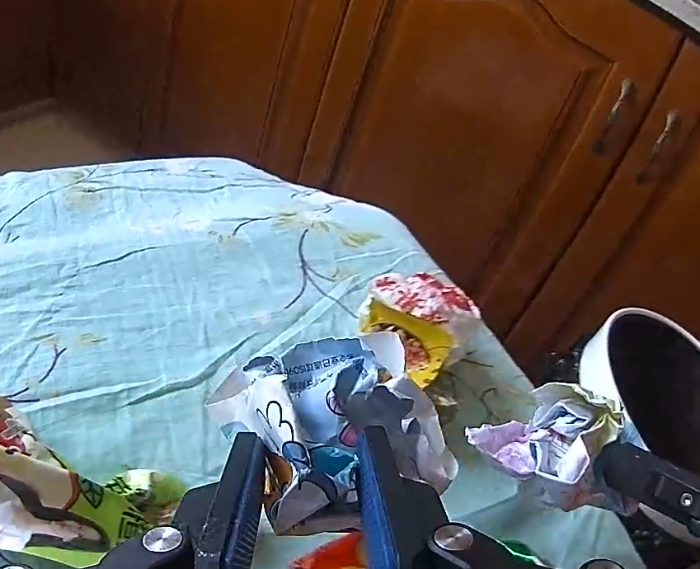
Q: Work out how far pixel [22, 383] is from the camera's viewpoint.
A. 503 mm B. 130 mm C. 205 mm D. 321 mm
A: C.
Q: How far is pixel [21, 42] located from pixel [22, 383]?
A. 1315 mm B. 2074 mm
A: A.
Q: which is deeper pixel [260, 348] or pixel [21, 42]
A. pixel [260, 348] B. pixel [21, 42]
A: B.
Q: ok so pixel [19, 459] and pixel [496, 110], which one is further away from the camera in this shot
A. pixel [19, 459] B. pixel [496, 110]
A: B.
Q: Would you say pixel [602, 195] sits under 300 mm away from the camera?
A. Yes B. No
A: B.
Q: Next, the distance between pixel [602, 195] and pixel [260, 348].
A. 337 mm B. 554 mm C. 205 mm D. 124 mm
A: B.
